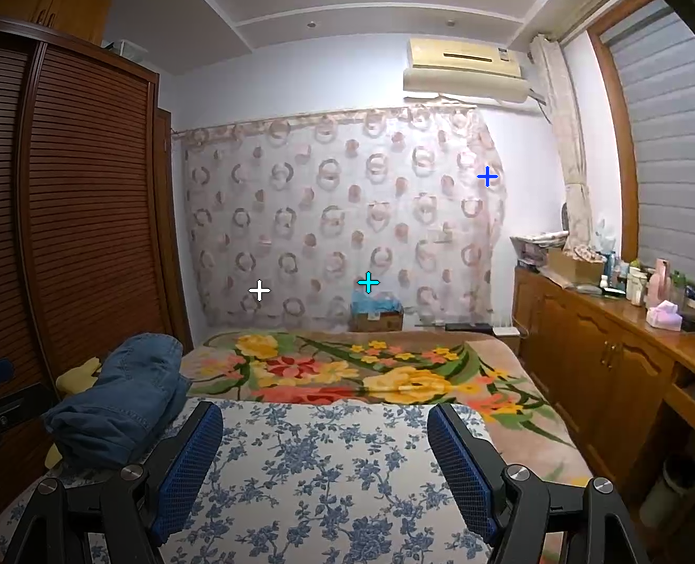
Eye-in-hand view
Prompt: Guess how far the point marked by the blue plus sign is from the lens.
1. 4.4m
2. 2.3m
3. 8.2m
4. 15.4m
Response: 2. 2.3m

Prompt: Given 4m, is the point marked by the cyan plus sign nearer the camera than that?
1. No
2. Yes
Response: 2. Yes

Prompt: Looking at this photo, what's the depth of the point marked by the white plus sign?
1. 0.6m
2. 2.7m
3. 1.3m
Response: 2. 2.7m

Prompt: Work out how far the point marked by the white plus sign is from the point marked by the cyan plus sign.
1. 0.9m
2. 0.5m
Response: 1. 0.9m

